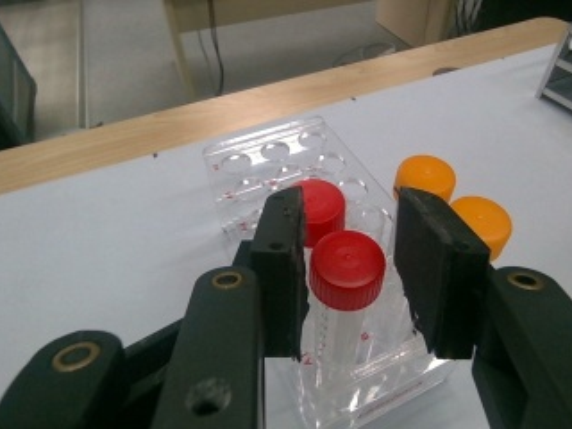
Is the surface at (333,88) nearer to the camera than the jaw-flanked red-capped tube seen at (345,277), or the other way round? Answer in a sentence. The jaw-flanked red-capped tube seen at (345,277) is in front.
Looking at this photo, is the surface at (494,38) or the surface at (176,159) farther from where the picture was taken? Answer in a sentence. The surface at (494,38) is deeper.
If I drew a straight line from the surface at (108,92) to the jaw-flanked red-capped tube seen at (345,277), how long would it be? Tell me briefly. ~197.8cm
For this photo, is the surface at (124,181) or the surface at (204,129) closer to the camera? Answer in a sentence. I'd say the surface at (124,181).
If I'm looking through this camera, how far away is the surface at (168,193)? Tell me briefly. Looks like 31.5cm.
